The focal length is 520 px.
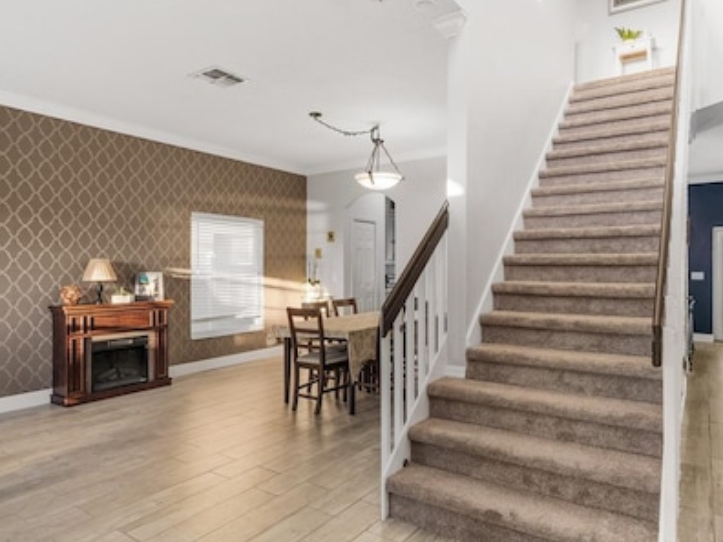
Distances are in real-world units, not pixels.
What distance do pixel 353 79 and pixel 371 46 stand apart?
0.66 metres

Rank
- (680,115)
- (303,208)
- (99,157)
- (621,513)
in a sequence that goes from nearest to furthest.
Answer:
(621,513)
(680,115)
(99,157)
(303,208)

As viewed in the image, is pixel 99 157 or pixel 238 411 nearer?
pixel 238 411

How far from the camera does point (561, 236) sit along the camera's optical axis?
366cm

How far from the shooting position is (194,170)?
6.48 m

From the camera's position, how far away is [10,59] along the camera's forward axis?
4052mm

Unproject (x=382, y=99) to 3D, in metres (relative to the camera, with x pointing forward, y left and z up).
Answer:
(5.00, -0.21, 1.62)

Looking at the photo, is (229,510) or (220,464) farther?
(220,464)

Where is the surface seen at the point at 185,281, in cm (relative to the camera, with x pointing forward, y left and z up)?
(640, 213, -14)

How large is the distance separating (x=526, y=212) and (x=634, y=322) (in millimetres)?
1437

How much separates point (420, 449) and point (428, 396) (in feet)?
1.02

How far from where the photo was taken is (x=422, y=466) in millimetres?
2678

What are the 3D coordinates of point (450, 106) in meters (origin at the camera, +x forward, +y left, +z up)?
(3.29, -0.56, 1.02)

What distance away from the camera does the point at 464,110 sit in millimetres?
3241

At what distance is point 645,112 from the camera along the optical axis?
458 cm

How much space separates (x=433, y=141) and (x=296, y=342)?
338 centimetres

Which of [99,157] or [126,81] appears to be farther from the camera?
[99,157]

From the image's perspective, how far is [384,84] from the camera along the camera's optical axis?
15.1 feet

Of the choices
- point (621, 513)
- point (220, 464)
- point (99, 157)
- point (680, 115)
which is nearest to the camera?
point (621, 513)

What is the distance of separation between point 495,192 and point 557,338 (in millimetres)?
1121

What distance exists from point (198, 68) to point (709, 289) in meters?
8.22

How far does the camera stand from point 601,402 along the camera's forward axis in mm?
2506

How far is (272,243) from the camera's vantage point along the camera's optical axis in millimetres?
7513
